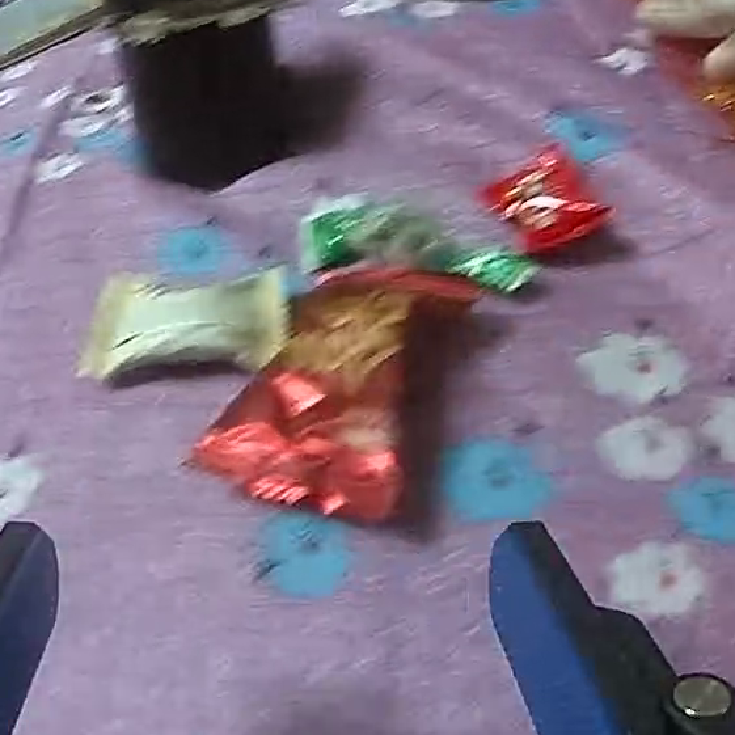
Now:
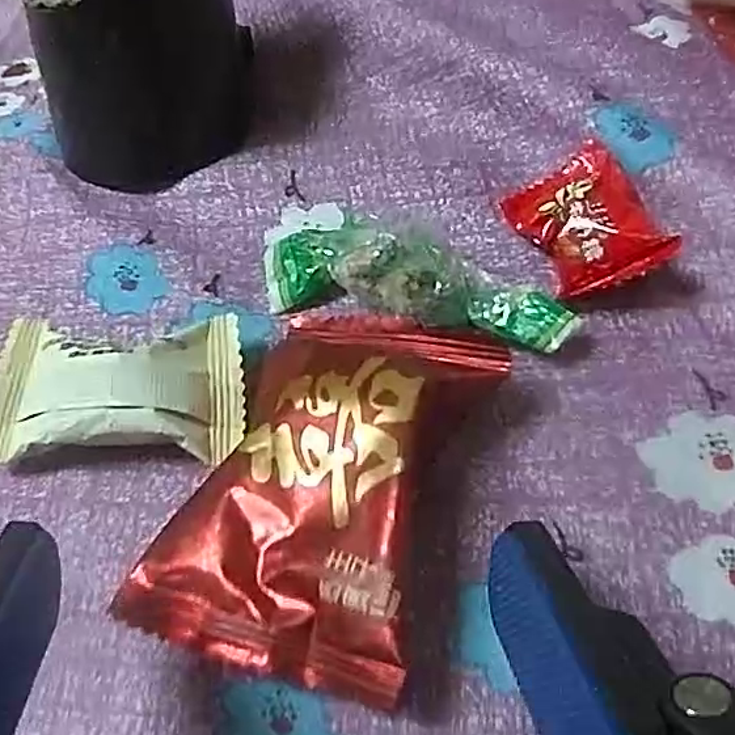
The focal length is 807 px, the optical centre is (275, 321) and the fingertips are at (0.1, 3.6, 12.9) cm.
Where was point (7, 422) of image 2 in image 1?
[106, 348]
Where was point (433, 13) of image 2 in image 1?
[435, 51]
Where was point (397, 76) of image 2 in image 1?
[404, 100]
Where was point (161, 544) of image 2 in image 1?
[224, 419]
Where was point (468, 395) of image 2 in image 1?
[448, 314]
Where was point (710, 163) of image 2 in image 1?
[643, 154]
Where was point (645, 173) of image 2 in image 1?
[590, 163]
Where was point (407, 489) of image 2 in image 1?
[400, 371]
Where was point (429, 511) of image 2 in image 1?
[417, 395]
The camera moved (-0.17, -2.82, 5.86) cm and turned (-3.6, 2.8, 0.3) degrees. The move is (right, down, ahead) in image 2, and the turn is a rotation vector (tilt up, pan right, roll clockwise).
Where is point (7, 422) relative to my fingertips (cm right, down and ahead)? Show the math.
Same point in image 1: (106, 348)
Lens distortion: small
Corrected for the turn = (106, 348) rotated by (3.6, -2.8, -0.3) degrees = (64, 298)
Shift in y = 298 − 422 = -124 px
Pixels from centre = 298 − 321 = -23 px
Depth = (focal length × move down − pixels from centre × move ahead) / shift = (807 × (-2.82) − (-23) × 5.86) / (-124) = (-2275.74 − (-134.78)) / (-124) = -2140.96 / (-124) = 17.3 cm
Right of the camera ≈ -6.0 cm
Down from the camera ≈ 2.3 cm
From the fingertips = (right, down, depth) − fingertips = (-6.0, 2.3, 17.3) − (0.1, 3.6, 12.9) = (-6.1, -1.3, 4.4) cm
Between the fingers? no
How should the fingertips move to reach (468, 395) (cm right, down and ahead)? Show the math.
Same point in image 1: (448, 314)
Lens distortion: small
Corrected for the turn = (448, 314) rotated by (3.6, -2.8, -0.3) degrees = (407, 263)
Shift in y = 263 − 395 = -132 px
Pixels from centre = 263 − 321 = -58 px
Depth = (focal length × move down − pixels from centre × move ahead) / shift = (807 × (-2.82) − (-58) × 5.86) / (-132) = (-2275.74 − (-339.88)) / (-132) = -1935.86 / (-132) = 14.7 cm
Right of the camera = (x − centre x) × depth / focal length = (468 − 275) × 14.7 / 807 = 3.5 cm
Down from the camera = (y − centre y) × depth / focal length = (395 − 321) × 14.7 / 807 = 1.3 cm
From the fingertips = (right, down, depth) − fingertips = (3.5, 1.3, 14.7) − (0.1, 3.6, 12.9) = (3.4, -2.3, 1.8) cm
Between the fingers? no
